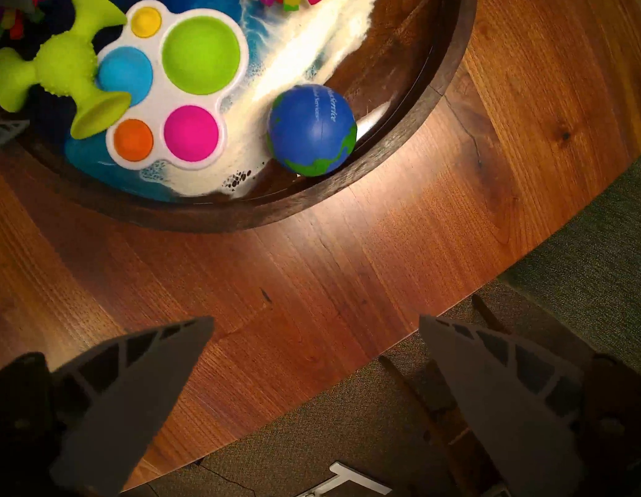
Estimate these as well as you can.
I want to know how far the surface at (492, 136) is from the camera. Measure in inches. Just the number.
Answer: 11.0
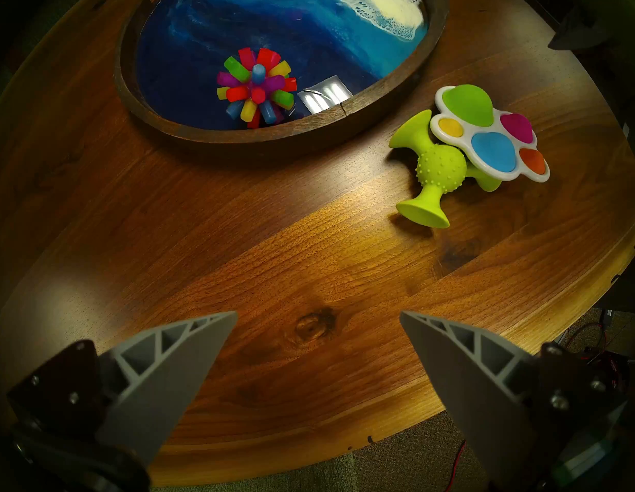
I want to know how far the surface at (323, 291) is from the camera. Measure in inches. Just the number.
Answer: 10.1
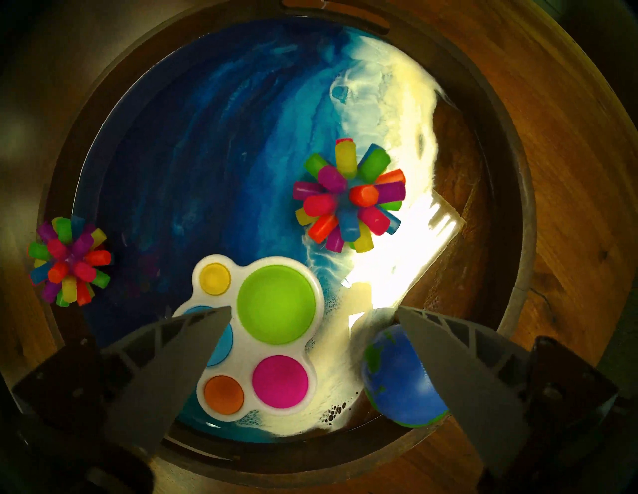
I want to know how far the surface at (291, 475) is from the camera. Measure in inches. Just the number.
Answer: 5.7
